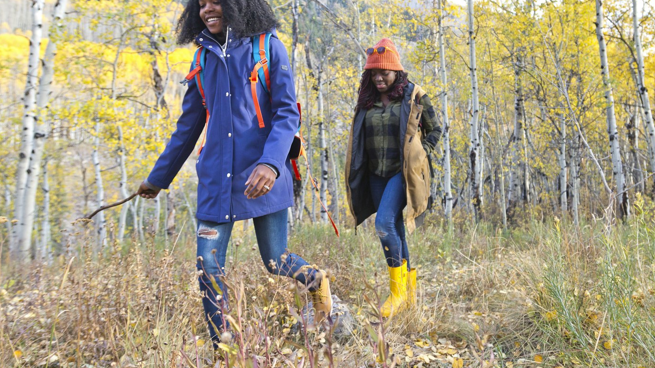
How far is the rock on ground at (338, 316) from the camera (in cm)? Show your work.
Endpoints: (309, 301), (336, 340)
True span ≈ 28.4 cm
Apparent span = √((336 - 309)² + (340 - 301)²) = 47 px
Focal length ≈ 460 px
Depth = focal length × true span / apparent span = 460 × 28.4 / 47 = 278.0 cm
